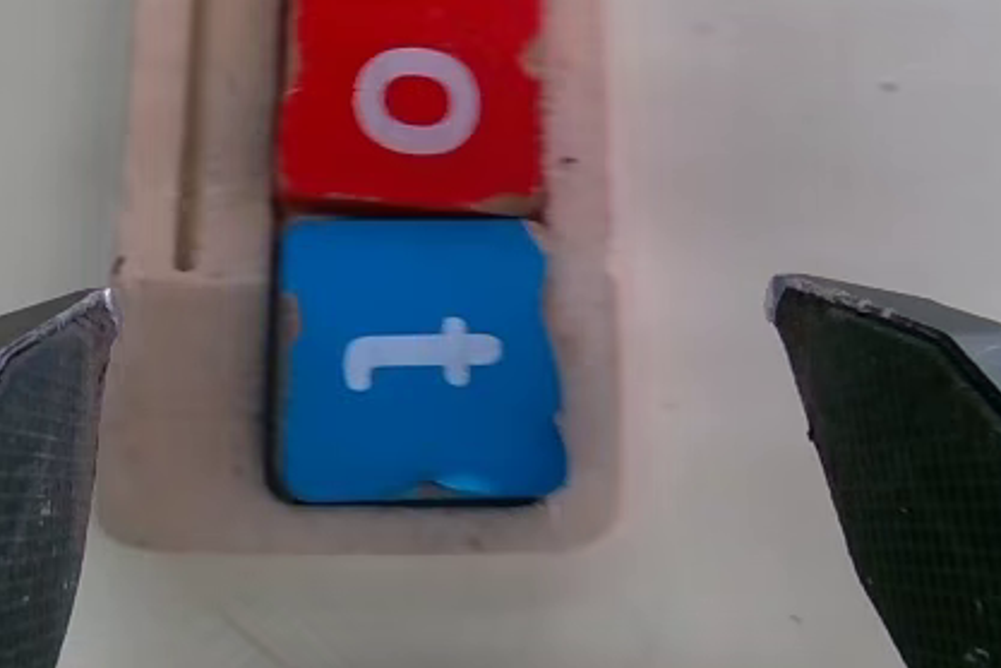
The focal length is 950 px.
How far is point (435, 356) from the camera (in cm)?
10.4
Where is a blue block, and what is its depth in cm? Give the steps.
Pixel: (418, 392)
Opposite edges: (420, 219), (420, 498)
Size in pixels = 498 - 219 = 279 px
True size ~ 3.1 cm
Depth = focal length * true size / size in pixels = 950 * 3.1 / 279 = 10.6 cm
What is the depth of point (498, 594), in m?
0.11
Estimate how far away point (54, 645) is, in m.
0.08
